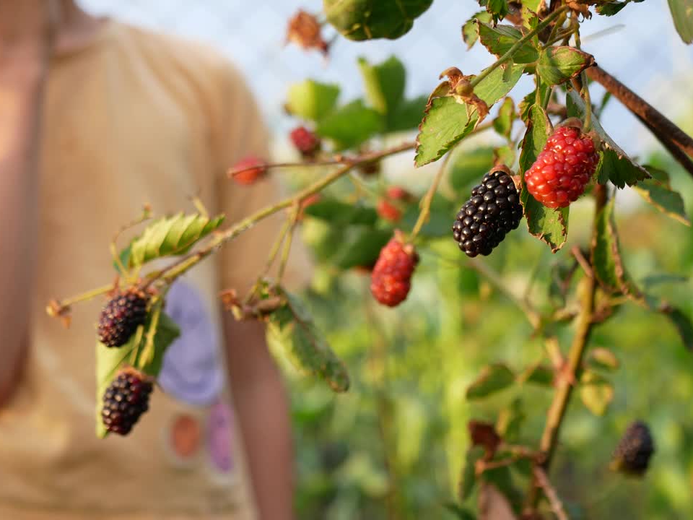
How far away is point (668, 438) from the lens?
60.6 inches

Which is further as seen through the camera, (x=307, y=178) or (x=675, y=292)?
(x=675, y=292)

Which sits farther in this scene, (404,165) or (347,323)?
(347,323)

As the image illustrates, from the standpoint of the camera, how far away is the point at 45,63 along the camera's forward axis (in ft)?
3.16

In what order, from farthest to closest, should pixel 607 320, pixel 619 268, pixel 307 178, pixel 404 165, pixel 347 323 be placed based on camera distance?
pixel 347 323 → pixel 404 165 → pixel 307 178 → pixel 607 320 → pixel 619 268

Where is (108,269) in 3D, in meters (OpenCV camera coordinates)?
(-0.28, 0.01, 0.97)

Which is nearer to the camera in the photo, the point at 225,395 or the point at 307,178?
the point at 307,178

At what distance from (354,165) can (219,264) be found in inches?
33.1

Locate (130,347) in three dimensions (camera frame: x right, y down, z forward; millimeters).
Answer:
(-92, 37, 350)

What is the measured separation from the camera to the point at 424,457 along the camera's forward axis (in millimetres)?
2254

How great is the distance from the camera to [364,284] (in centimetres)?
124

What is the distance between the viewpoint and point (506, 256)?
2.17 feet

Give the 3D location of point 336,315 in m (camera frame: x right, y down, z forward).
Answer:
(-0.04, 0.19, 2.78)

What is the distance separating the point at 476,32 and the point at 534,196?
0.06m

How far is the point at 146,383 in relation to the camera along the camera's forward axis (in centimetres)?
35

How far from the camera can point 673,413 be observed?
1.85m

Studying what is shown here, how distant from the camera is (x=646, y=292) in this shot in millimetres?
435

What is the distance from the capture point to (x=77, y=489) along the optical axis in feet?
3.00

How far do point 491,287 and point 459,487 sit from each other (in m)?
0.27

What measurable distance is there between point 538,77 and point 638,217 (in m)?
3.55

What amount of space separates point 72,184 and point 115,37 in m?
0.23

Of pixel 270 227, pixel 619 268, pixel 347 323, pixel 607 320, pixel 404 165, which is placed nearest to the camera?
pixel 619 268

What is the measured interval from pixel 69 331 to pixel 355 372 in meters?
1.48
